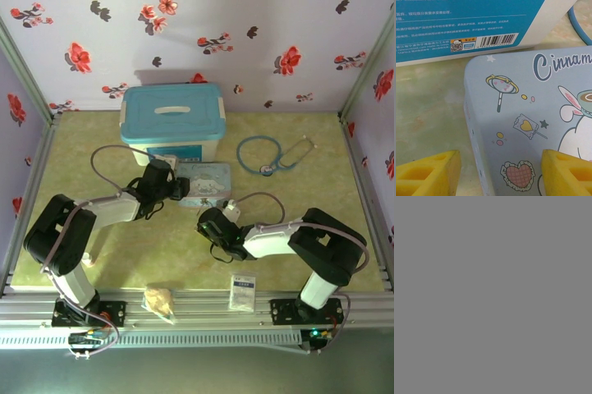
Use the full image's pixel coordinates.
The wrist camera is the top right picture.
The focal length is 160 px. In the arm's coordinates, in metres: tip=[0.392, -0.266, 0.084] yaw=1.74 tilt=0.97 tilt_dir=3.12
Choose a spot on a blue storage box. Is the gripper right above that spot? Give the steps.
Blue storage box: at (450, 24)
Going straight down, the gripper lands at: (500, 148)
Gap right in the image ~ -0.042 m
Gap up in the image ~ 0.097 m
Image right, in the arm's axes = (cos(yaw), sin(yaw)) = (cos(1.74), sin(1.74)) = (-0.168, 0.986)
Image up, in the arm's axes = (-sin(yaw), cos(yaw)) = (-0.986, -0.168)
Move = gap right * image right + gap up * image up = -0.042 * (-0.168, 0.986) + 0.097 * (-0.986, -0.168) = (-0.089, -0.058) m
Target = tip + move = (0.392, -0.266) + (-0.089, -0.058) = (0.303, -0.324) m
Distance to move = sqrt((-0.089)**2 + (-0.058)**2) = 0.106 m
Lined up (within 0.02 m)? 0.106 >= 0.02, so no
